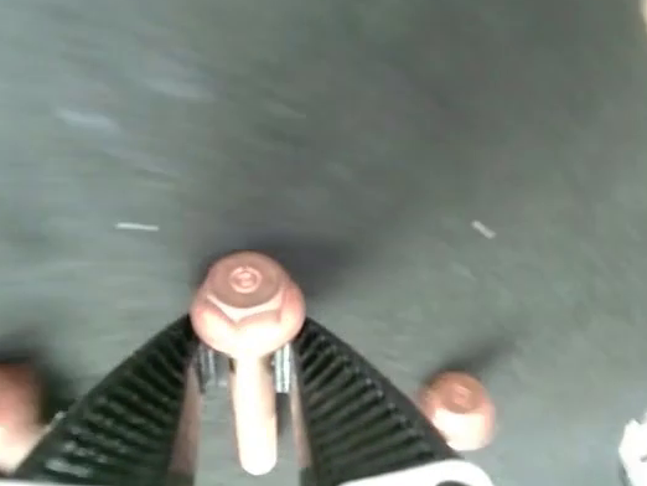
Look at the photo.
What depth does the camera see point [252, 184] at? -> I'd estimate 0.123 m.
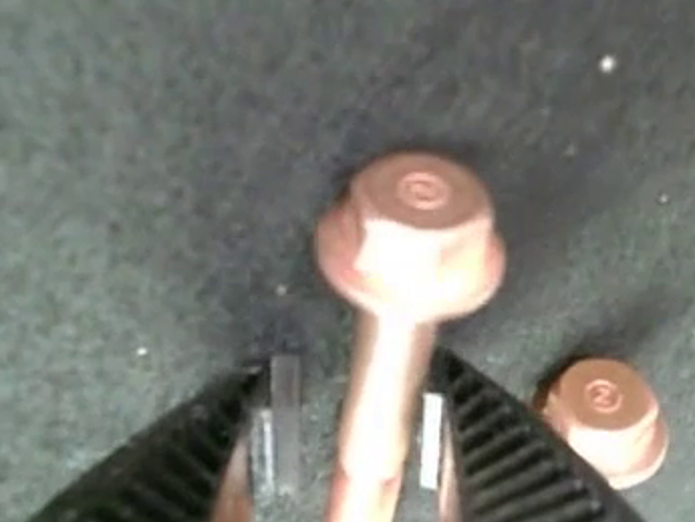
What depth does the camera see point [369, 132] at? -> I'd estimate 0.125 m.
